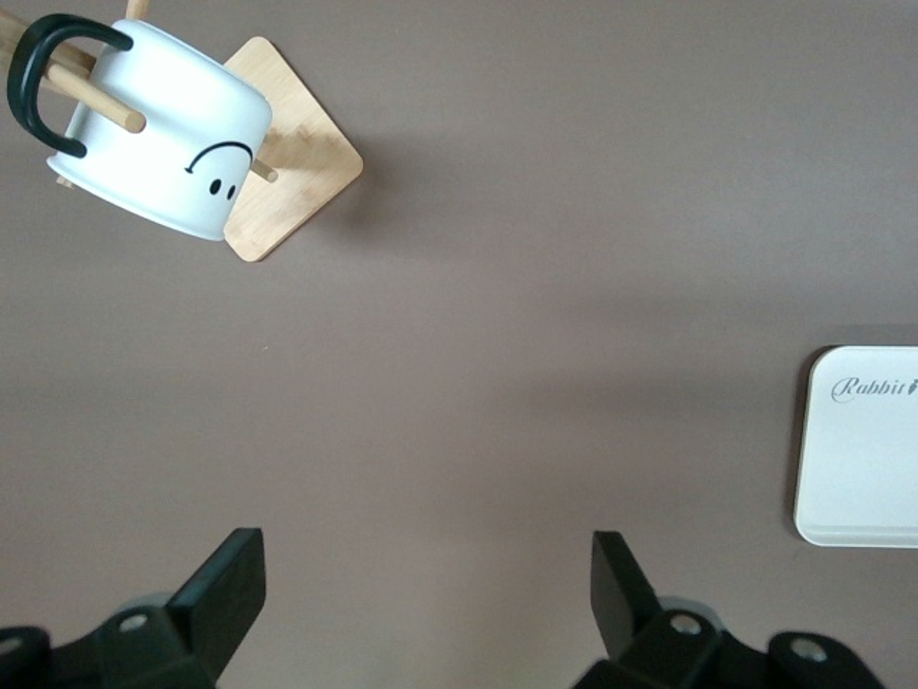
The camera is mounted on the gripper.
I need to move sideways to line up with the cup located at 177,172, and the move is 14 centimeters left.
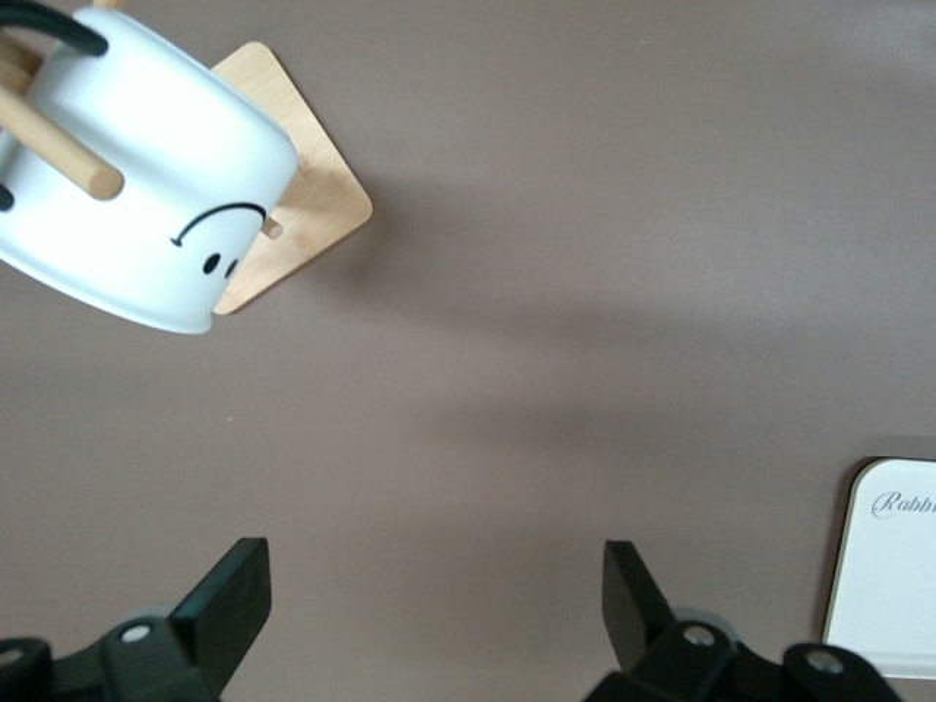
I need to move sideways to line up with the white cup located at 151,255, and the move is 10 centimeters left.
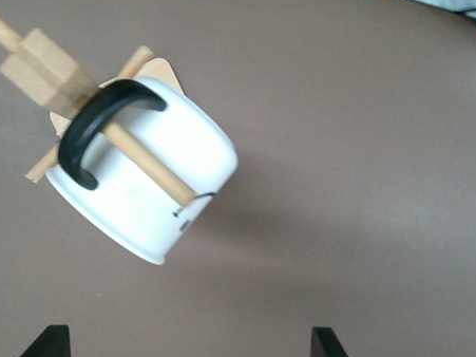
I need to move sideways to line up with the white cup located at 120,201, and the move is 4 centimeters left.
